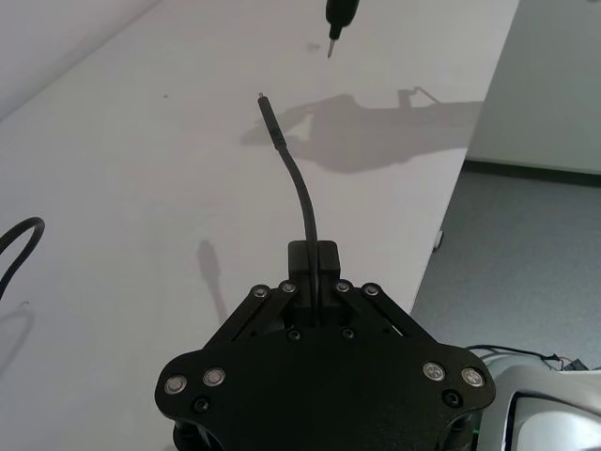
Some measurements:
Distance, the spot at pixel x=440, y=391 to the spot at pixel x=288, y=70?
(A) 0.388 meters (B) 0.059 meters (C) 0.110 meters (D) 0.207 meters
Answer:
A
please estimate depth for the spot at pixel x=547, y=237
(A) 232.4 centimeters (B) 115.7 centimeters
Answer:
B
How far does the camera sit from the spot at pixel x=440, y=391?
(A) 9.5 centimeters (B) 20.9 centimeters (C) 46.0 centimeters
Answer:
A
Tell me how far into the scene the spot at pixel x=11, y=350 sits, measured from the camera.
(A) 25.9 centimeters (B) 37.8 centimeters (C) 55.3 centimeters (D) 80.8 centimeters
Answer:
A
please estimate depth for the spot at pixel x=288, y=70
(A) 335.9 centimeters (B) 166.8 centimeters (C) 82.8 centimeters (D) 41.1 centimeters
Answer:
D
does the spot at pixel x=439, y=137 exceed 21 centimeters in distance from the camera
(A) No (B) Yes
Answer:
B
